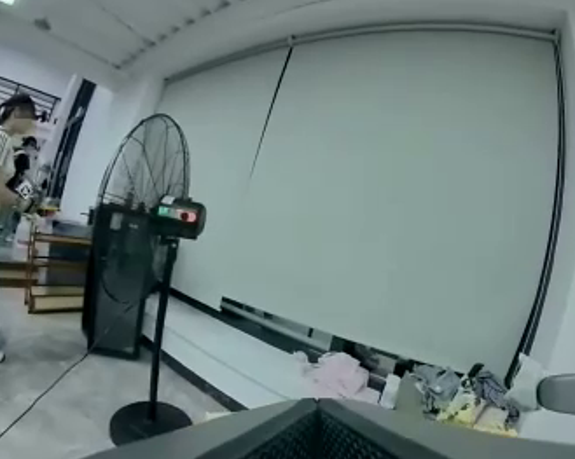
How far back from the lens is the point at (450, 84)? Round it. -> 4 ft
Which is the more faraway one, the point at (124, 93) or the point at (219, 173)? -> the point at (124, 93)
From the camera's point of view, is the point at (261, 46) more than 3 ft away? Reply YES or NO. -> YES
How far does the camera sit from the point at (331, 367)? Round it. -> 4 ft
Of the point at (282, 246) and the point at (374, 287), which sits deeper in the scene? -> the point at (282, 246)
